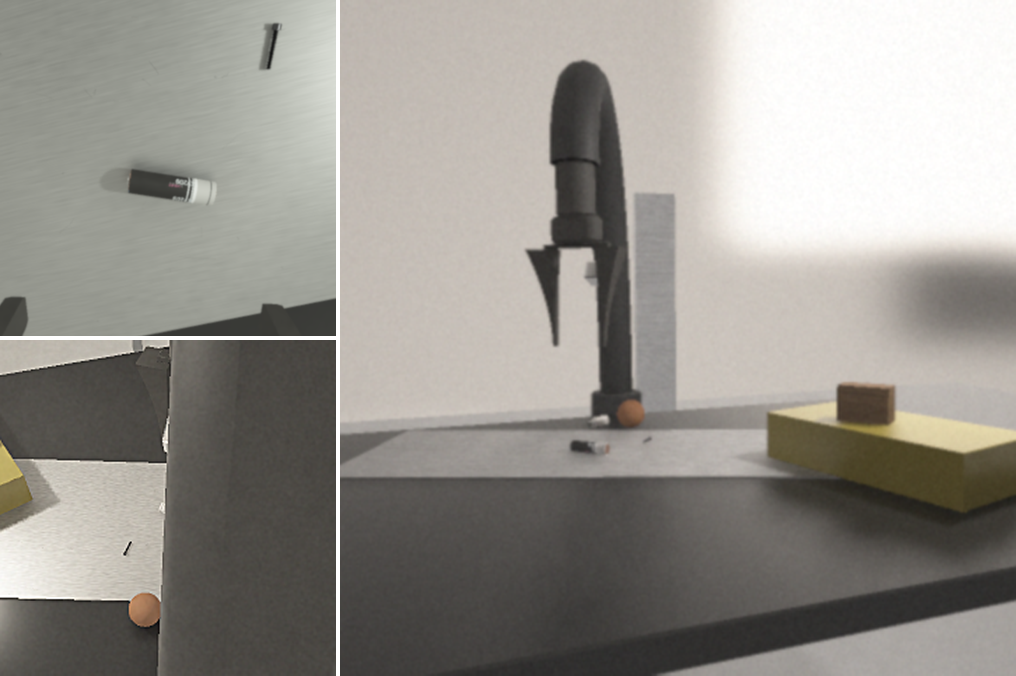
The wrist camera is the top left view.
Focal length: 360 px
[request] how far to the battery from the fingertips
[reply] Measured at the fingertips, my distance to the battery is 11.9 cm.
